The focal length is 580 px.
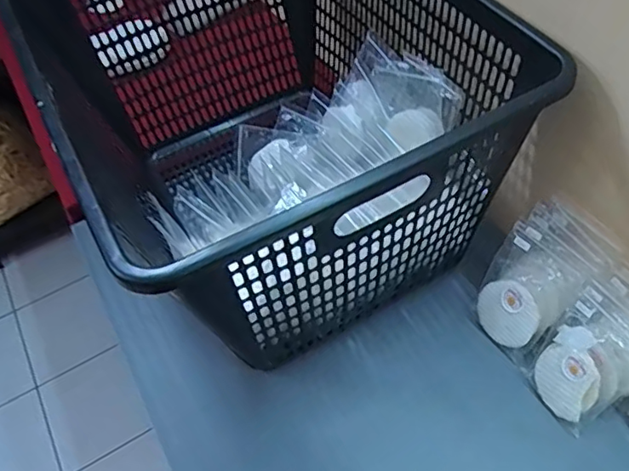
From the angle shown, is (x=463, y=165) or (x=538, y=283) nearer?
(x=463, y=165)

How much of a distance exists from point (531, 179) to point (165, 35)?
0.57 metres

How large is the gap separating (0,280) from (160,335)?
24.62 inches

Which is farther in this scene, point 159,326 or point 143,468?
point 159,326

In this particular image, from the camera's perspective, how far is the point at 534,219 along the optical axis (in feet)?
2.05

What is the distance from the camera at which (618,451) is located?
1.879 ft

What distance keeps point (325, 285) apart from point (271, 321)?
0.216 feet

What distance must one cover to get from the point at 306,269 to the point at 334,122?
0.33 m

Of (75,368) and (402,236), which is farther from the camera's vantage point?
(75,368)

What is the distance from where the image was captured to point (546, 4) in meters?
0.97

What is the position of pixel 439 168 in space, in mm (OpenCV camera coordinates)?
(107, -57, 482)

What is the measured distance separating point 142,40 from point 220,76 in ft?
0.44

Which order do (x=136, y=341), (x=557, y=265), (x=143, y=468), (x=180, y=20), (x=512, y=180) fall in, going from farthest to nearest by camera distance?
(x=136, y=341) → (x=143, y=468) → (x=180, y=20) → (x=512, y=180) → (x=557, y=265)

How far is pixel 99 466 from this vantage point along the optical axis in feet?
5.37

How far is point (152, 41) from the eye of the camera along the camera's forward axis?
867 mm

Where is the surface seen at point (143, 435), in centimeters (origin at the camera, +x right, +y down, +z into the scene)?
(-47.6, 56.3, 166.2)

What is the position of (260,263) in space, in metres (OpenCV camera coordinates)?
(-0.042, 0.023, 0.465)

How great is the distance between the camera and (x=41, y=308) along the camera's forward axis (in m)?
2.07

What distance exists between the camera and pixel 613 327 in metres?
0.55

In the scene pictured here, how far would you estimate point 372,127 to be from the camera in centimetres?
75.9

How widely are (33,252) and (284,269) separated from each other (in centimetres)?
189.2

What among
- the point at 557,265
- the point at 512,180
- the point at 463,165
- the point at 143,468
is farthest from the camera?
the point at 143,468

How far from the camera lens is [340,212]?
0.45m
